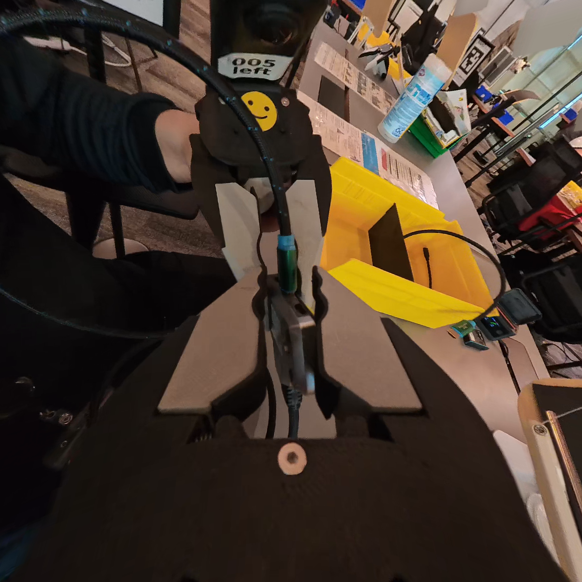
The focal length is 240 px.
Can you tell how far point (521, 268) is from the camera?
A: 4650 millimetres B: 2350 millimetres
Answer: B: 2350 millimetres
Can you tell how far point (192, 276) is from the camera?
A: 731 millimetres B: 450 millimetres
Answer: B: 450 millimetres
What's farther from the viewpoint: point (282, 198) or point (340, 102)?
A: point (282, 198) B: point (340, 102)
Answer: B: point (340, 102)
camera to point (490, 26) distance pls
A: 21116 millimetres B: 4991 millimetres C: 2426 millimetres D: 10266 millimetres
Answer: B: 4991 millimetres
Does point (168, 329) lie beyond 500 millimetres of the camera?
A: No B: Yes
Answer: A: No
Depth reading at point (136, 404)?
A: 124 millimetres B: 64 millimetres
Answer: B: 64 millimetres
